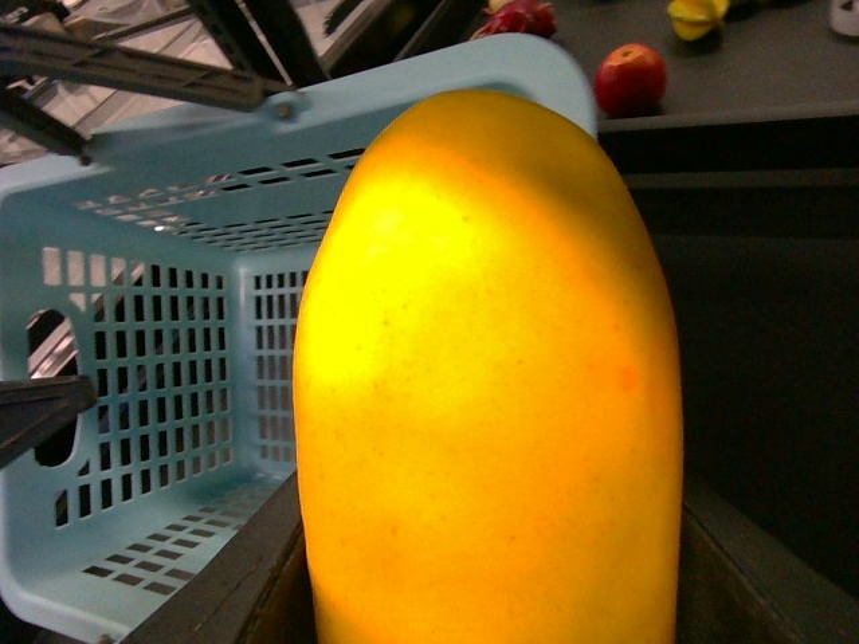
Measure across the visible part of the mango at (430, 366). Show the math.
True size ≈ 4.9 cm
Opposite edges: (294, 366), (678, 366)
Apparent size = 678 - 294 = 384 px
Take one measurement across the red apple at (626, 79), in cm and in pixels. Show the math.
True size ≈ 9.2 cm
Opposite edges: (595, 79), (666, 79)
Apparent size = 666 - 595 = 71 px
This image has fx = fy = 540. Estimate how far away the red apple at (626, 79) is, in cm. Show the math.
Depth = focal length * true size / apparent size = 540 * 9.2 / 71 = 70.0 cm
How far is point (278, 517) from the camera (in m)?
0.077
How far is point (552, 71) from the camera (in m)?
0.193
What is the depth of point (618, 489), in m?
0.062
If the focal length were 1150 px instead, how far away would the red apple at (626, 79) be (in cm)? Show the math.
Depth = focal length * true size / apparent size = 1150 * 9.2 / 71 = 149.0 cm
